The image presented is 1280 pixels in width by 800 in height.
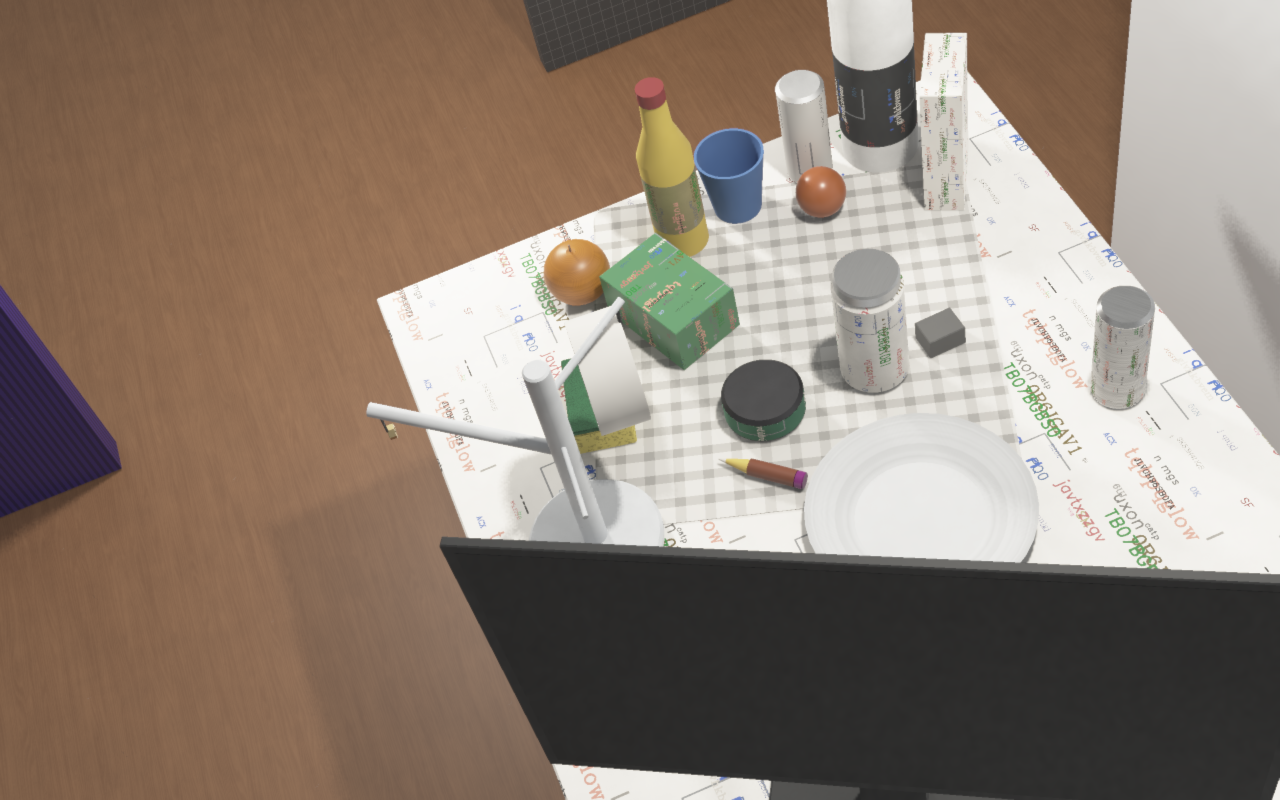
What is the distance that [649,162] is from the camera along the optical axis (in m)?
1.73

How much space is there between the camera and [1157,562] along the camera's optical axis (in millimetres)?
1509

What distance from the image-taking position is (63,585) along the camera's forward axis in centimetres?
254.7

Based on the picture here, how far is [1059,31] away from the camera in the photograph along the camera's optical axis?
2.90 metres

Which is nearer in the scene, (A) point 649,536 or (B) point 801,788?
(B) point 801,788

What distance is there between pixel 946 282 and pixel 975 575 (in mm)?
754

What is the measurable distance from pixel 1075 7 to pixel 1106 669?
2.08 metres

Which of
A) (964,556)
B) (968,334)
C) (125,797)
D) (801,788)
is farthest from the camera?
(125,797)

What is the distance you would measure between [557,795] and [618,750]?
87.7cm

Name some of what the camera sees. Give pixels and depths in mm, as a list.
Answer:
- plate (922, 493): 1591 mm
- box (671, 300): 1718 mm

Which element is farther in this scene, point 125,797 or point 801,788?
point 125,797

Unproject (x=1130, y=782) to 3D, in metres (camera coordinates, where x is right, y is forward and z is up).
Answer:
(0.377, 1.253, -0.294)

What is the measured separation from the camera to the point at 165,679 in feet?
7.91

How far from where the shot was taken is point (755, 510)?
1.62 meters

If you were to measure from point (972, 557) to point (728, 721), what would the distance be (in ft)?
1.22

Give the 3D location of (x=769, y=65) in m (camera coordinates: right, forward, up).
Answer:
(0.237, 2.981, 0.612)

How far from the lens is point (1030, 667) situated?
112.9 cm

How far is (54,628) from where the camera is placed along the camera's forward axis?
2501 mm
